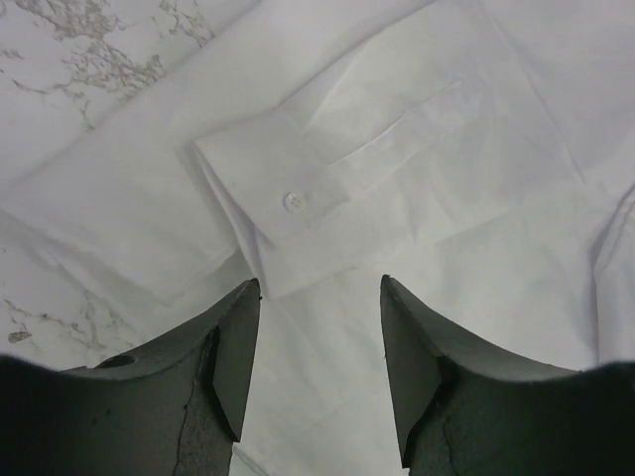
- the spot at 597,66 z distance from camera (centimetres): 29
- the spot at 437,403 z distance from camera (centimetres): 7
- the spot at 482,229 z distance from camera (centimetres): 27
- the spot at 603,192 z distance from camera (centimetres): 30
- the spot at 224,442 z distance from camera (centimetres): 9
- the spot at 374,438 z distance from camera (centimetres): 26
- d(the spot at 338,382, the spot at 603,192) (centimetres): 25
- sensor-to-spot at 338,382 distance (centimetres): 25
